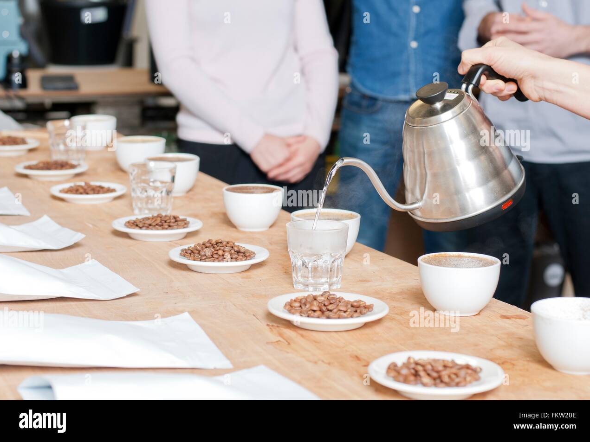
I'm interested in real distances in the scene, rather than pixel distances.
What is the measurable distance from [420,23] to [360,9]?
0.23 meters

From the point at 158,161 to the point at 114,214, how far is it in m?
0.17

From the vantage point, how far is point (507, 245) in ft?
7.68

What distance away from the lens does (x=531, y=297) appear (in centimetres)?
309

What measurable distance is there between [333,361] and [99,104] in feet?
10.5

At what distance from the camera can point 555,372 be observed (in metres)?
0.87

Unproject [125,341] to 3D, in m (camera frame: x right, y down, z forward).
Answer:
(-0.19, 0.14, 0.86)

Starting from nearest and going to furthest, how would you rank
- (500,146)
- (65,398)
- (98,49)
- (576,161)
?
(65,398) → (500,146) → (576,161) → (98,49)

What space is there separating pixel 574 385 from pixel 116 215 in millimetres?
1074

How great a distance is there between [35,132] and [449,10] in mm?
1481

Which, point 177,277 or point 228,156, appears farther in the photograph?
point 228,156

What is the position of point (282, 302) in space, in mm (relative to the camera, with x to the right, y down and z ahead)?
(-17, 111, 1027)

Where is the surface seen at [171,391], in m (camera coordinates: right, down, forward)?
(-0.12, 0.17, 0.75)

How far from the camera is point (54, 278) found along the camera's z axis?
109 centimetres

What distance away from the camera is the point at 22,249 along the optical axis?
131cm

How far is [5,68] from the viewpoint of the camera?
369 centimetres

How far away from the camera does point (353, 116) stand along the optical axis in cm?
258

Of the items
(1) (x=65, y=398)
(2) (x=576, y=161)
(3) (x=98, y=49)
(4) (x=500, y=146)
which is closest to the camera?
(1) (x=65, y=398)

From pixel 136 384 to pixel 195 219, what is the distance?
805 mm

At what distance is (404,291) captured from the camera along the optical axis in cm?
115

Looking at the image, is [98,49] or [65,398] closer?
[65,398]

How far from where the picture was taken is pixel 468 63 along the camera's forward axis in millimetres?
1204
